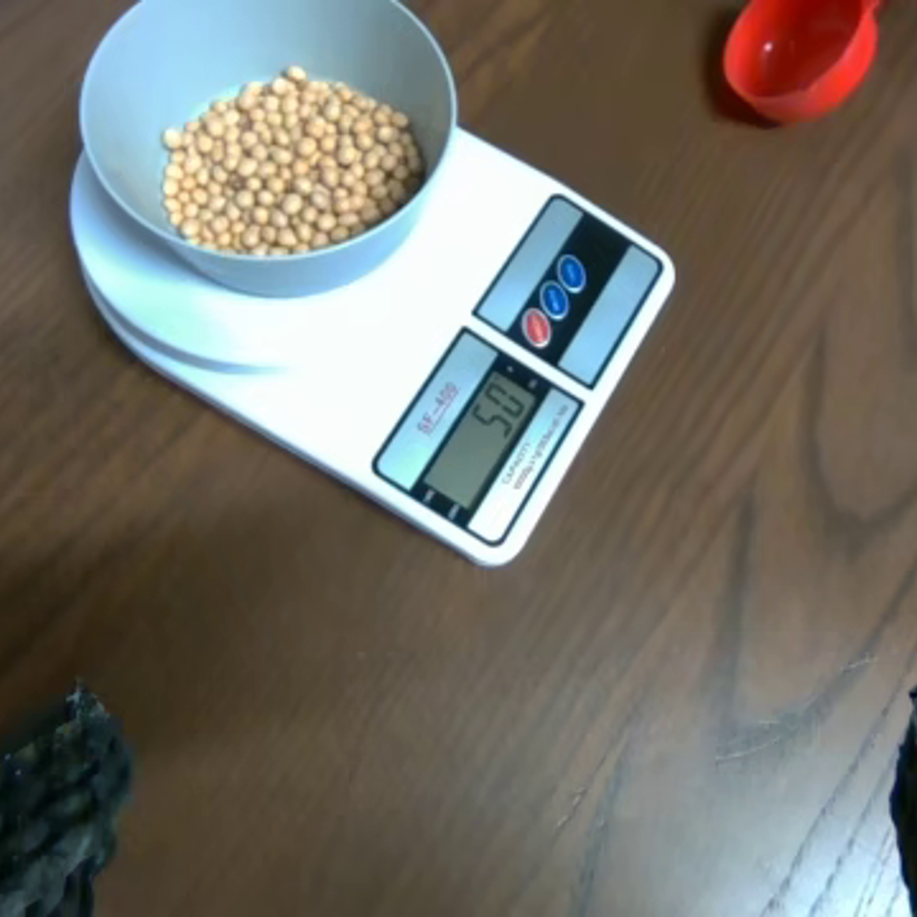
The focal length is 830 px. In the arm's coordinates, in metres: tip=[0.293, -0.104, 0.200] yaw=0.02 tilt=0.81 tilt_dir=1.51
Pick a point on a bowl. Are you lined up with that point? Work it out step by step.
Bowl: at (187, 49)
Going straight down, the gripper lands at: (464, 760)
Offset right in the image ≈ -0.107 m
Offset up in the image ≈ 0.238 m
Image right, in the arm's axes = (cos(yaw), sin(yaw)) = (cos(0.02), sin(0.02)) = (1.000, 0.020)
Image up, in the arm's axes = (-sin(yaw), cos(yaw)) = (-0.020, 1.000)
Move = offset right * image right + offset up * image up = -0.107 * (1.000, 0.020) + 0.238 * (-0.020, 1.000) = (-0.112, 0.236) m
Target = tip + move = (0.293, -0.104) + (-0.112, 0.236) = (0.181, 0.132) m
Distance to move = sqrt((-0.112)^2 + 0.236^2) = 0.261 m
Lined up (within 0.02 m)? 0.261 >= 0.02, so no
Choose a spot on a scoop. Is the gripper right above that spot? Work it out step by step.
Scoop: at (798, 54)
Going straight down, the gripper lands at: (464, 760)
Offset right in the image ≈ 0.145 m
Offset up in the image ≈ 0.307 m
Image right, in the arm's axes = (cos(yaw), sin(yaw)) = (cos(0.02), sin(0.02)) = (1.000, 0.020)
Image up, in the arm's axes = (-sin(yaw), cos(yaw)) = (-0.020, 1.000)
Move = offset right * image right + offset up * image up = 0.145 * (1.000, 0.020) + 0.307 * (-0.020, 1.000) = (0.139, 0.310) m
Target = tip + move = (0.293, -0.104) + (0.139, 0.310) = (0.432, 0.206) m
Distance to move = sqrt(0.139^2 + 0.310^2) = 0.340 m
Lined up (within 0.02 m)? 0.340 >= 0.02, so no
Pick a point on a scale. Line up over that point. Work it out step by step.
Scale: at (429, 378)
Going straight down, the gripper lands at: (464, 760)
Offset right in the image ≈ -0.017 m
Offset up in the image ≈ 0.134 m
Image right, in the arm's axes = (cos(yaw), sin(yaw)) = (cos(0.02), sin(0.02)) = (1.000, 0.020)
Image up, in the arm's axes = (-sin(yaw), cos(yaw)) = (-0.020, 1.000)
Move = offset right * image right + offset up * image up = -0.017 * (1.000, 0.020) + 0.134 * (-0.020, 1.000) = (-0.020, 0.134) m
Target = tip + move = (0.293, -0.104) + (-0.020, 0.134) = (0.273, 0.030) m
Distance to move = sqrt((-0.020)^2 + 0.134^2) = 0.135 m
Lined up to begin with (within 0.02 m)? 0.135 >= 0.02, so no
